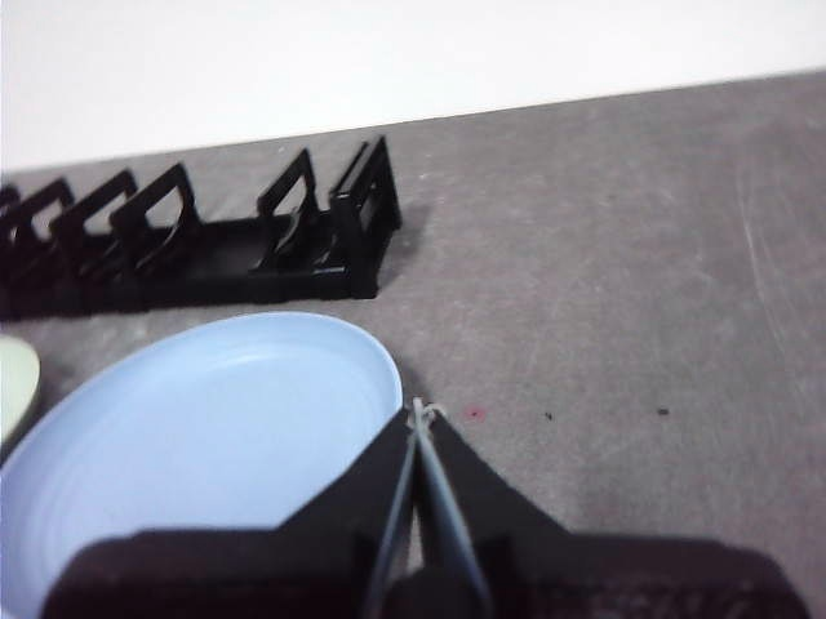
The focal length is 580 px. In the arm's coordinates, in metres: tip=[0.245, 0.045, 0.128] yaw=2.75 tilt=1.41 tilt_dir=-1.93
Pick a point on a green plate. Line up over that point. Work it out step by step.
Green plate: pixel (14, 379)
Spot straight below the gripper: below the image
Offset right in the image ~ -0.281 m
Offset up in the image ~ 0.194 m
Image right, in the arm's axes = (cos(yaw), sin(yaw)) = (cos(2.75), sin(2.75)) = (-0.924, 0.382)
Image up, in the arm's axes = (-sin(yaw), cos(yaw)) = (-0.382, -0.924)
Move = offset right * image right + offset up * image up = -0.281 * (-0.924, 0.382) + 0.194 * (-0.382, -0.924) = (0.186, -0.287) m
New position = tip + move = (0.245, 0.045) + (0.186, -0.287) = (0.431, -0.242) m
Distance to move = sqrt(0.186**2 + (-0.287)**2) = 0.342 m
Lined up before moving (within 0.02 m)? 0.342 >= 0.02, so no
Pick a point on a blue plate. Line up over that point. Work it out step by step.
Blue plate: pixel (208, 440)
Spot straight below the gripper: below the image
Offset right in the image ~ -0.138 m
Offset up in the image ~ 0.132 m
Image right, in the arm's axes = (cos(yaw), sin(yaw)) = (cos(2.75), sin(2.75)) = (-0.924, 0.382)
Image up, in the arm's axes = (-sin(yaw), cos(yaw)) = (-0.382, -0.924)
Move = offset right * image right + offset up * image up = -0.138 * (-0.924, 0.382) + 0.132 * (-0.382, -0.924) = (0.077, -0.175) m
New position = tip + move = (0.245, 0.045) + (0.077, -0.175) = (0.322, -0.130) m
Distance to move = sqrt(0.077**2 + (-0.175)**2) = 0.191 m
Lined up before moving (within 0.02 m)? 0.191 >= 0.02, so no
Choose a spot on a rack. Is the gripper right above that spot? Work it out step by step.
Rack: pixel (195, 246)
Spot straight below the gripper: below the image
Offset right in the image ~ -0.220 m
Offset up in the image ~ 0.366 m
Image right, in the arm's axes = (cos(yaw), sin(yaw)) = (cos(2.75), sin(2.75)) = (-0.924, 0.382)
Image up, in the arm's axes = (-sin(yaw), cos(yaw)) = (-0.382, -0.924)
Move = offset right * image right + offset up * image up = -0.220 * (-0.924, 0.382) + 0.366 * (-0.382, -0.924) = (0.063, -0.422) m
New position = tip + move = (0.245, 0.045) + (0.063, -0.422) = (0.308, -0.377) m
Distance to move = sqrt(0.063**2 + (-0.422)**2) = 0.427 m
Lined up (within 0.02 m)? 0.427 >= 0.02, so no
